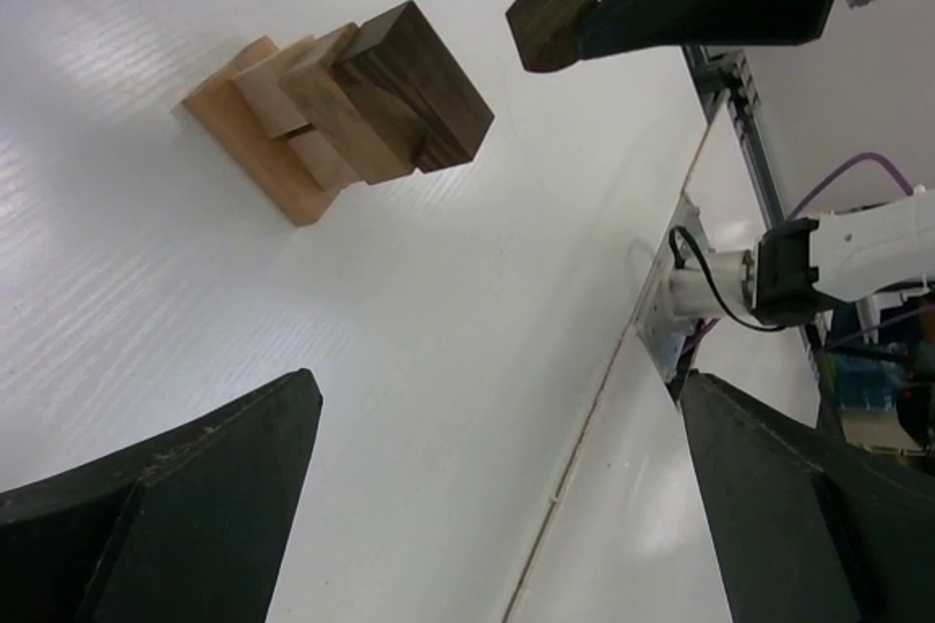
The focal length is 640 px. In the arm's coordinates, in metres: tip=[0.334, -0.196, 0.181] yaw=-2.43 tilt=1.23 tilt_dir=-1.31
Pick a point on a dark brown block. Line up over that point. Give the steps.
Dark brown block: pixel (395, 70)
Spot straight below the gripper: (174, 396)
Gap right in the image ≈ 0.030 m
Gap up in the image ≈ 0.119 m
Image right, in the arm's axes = (cos(yaw), sin(yaw)) = (cos(-2.43), sin(-2.43)) = (-0.757, -0.653)
Image up, in the arm's axes = (-sin(yaw), cos(yaw)) = (0.653, -0.757)
Move = gap right × image right + gap up × image up = 0.030 × (-0.757, -0.653) + 0.119 × (0.653, -0.757) = (0.055, -0.110) m
New position = tip + move = (0.334, -0.196) + (0.055, -0.110) = (0.389, -0.306) m
Distance to move = √(0.055² + (-0.110)²) = 0.123 m
Lined up before moving (within 0.02 m)? 0.123 ≥ 0.02, so no
